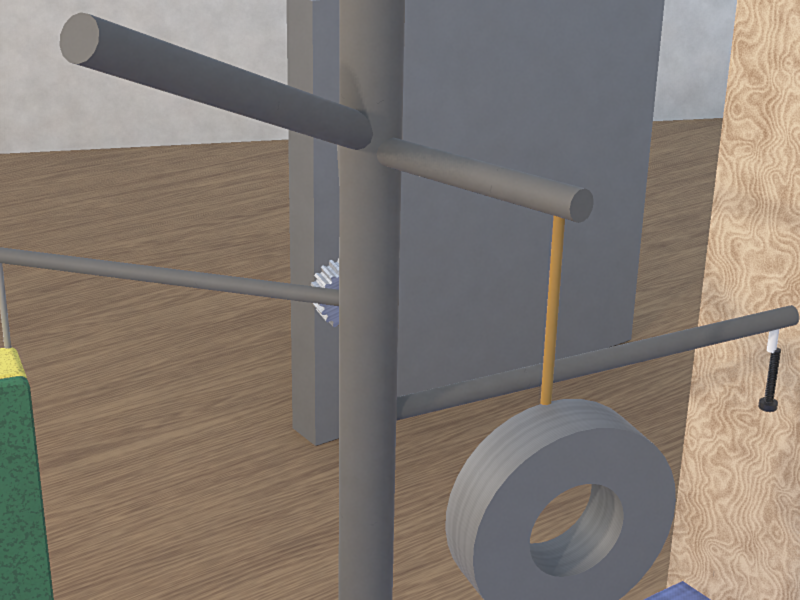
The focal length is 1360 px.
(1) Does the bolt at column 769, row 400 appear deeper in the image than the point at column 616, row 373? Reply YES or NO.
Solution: NO
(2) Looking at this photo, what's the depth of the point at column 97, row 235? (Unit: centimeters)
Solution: 308.0 cm
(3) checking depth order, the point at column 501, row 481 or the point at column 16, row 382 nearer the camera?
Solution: the point at column 501, row 481
